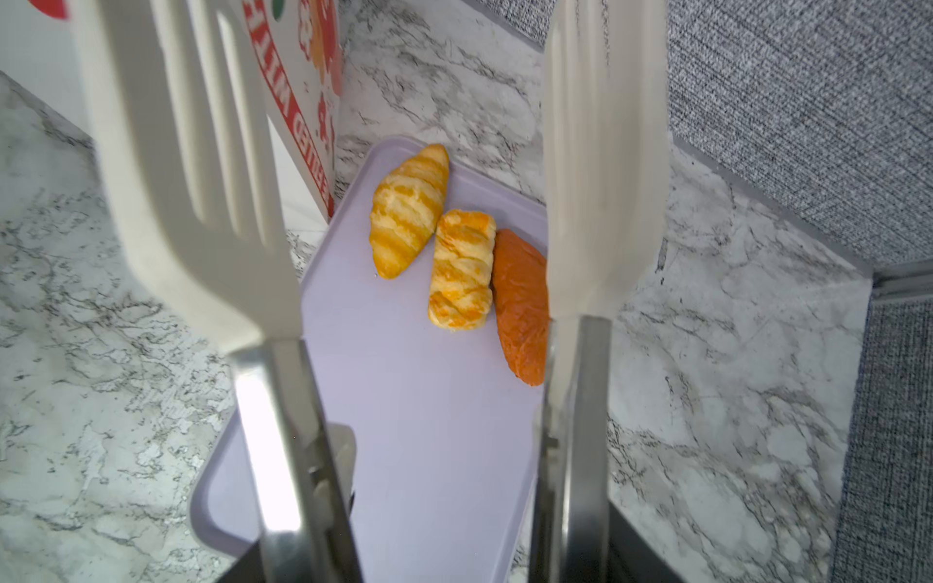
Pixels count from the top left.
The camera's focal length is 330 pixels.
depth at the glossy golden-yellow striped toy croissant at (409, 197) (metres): 0.30
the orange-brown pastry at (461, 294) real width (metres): 0.05
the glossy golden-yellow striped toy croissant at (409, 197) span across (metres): 0.06
